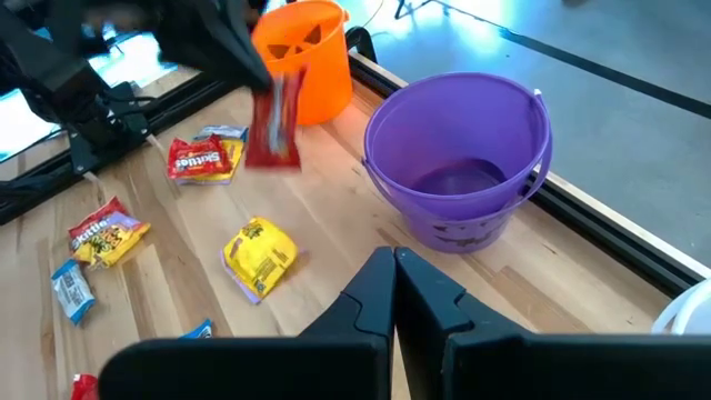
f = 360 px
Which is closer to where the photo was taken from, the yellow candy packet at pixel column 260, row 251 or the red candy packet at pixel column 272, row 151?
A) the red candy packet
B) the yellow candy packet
A)
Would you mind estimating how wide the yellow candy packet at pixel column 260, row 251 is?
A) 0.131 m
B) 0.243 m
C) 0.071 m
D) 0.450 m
C)
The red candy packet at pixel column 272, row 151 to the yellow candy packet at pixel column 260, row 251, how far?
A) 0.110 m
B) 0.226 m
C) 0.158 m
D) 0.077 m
C)
